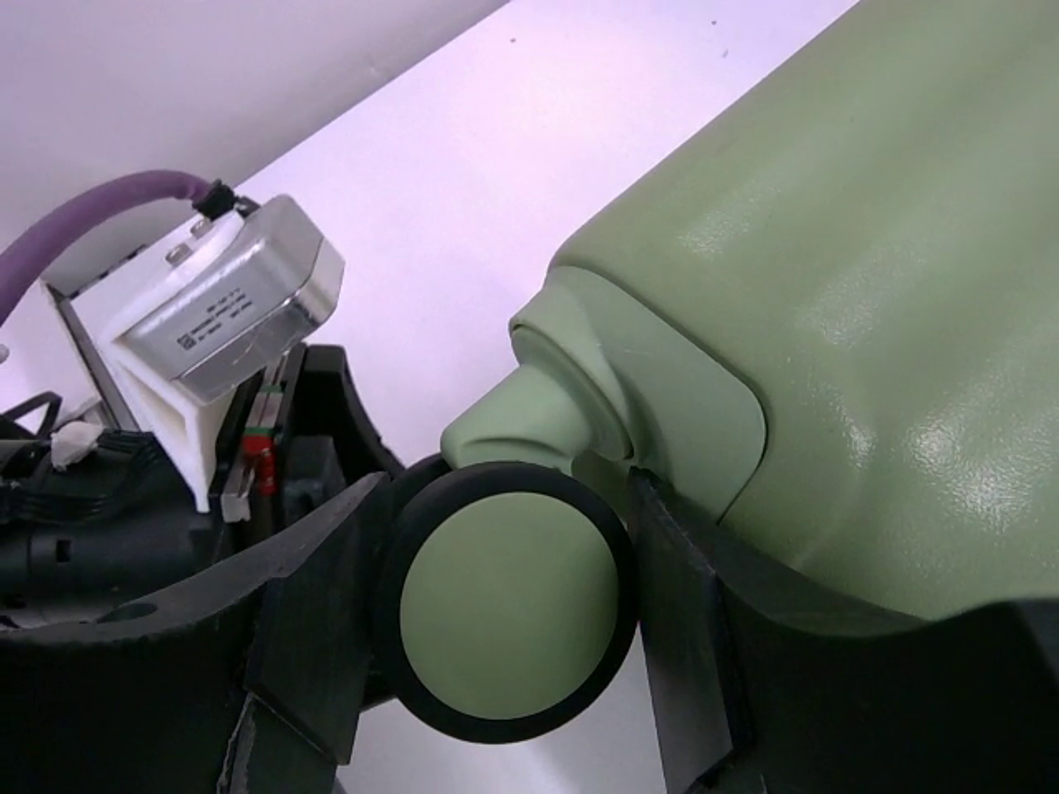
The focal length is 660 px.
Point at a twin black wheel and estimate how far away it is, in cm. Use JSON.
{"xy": [505, 599], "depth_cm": 12.4}
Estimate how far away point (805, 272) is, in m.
0.124
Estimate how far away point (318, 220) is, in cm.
52.6
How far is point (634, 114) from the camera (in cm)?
52.2
